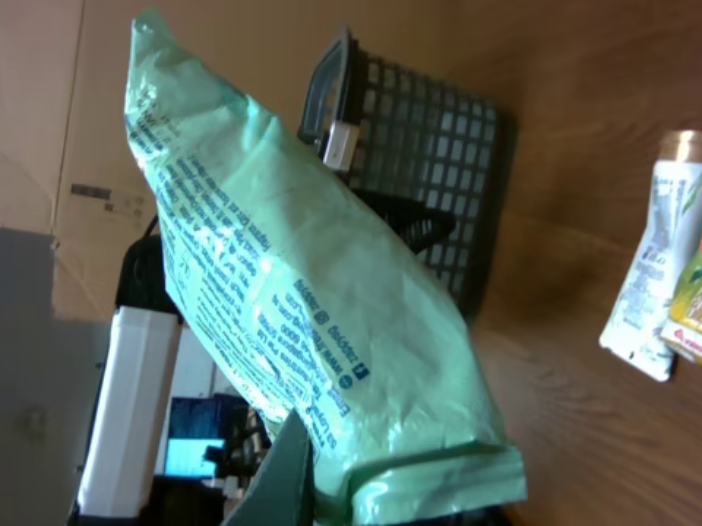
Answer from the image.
In the depth comparison of pixel (433, 500) and pixel (584, 303), the closer one is pixel (433, 500).
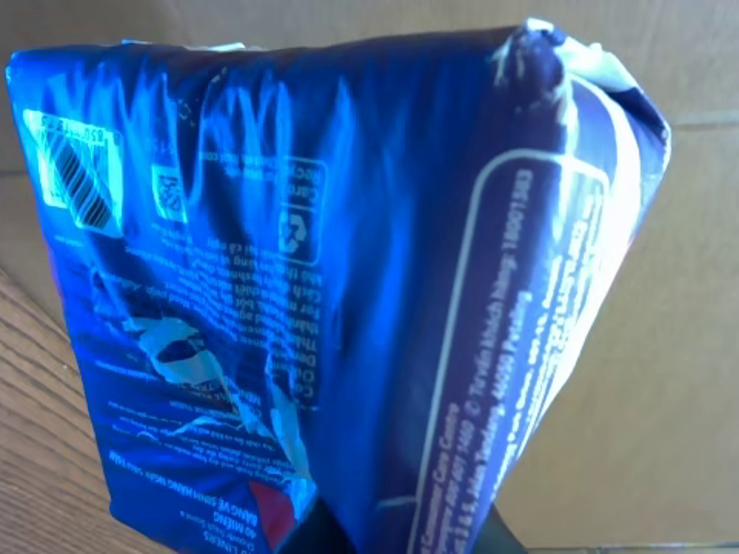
In the depth comparison of pixel (715, 430) and pixel (664, 102), the closer one is pixel (664, 102).
